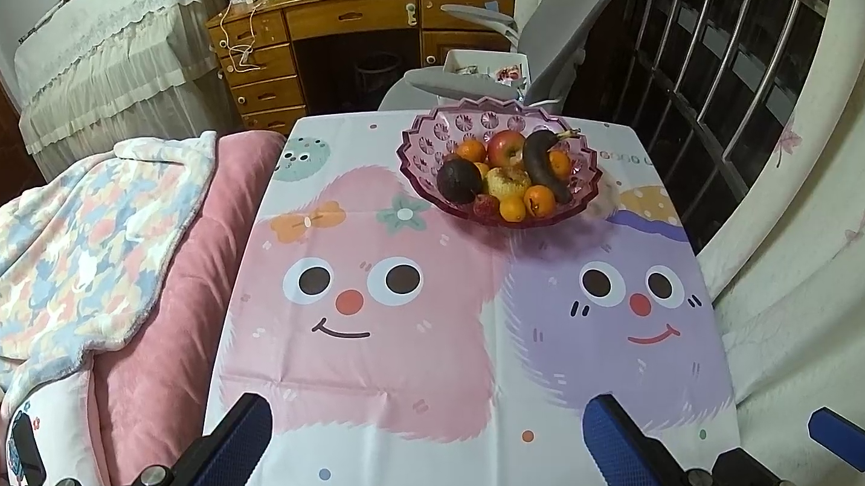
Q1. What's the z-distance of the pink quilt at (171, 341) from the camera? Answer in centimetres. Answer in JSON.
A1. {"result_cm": 56.0}

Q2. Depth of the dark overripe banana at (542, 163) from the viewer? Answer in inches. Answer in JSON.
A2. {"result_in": 17.4}

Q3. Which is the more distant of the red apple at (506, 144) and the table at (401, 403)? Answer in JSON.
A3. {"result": "red apple"}

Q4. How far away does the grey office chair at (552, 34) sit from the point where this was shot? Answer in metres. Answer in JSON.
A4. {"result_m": 0.656}

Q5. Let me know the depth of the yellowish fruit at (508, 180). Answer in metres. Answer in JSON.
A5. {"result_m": 0.443}

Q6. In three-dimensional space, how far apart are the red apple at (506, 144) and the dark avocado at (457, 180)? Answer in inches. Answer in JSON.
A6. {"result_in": 4.9}

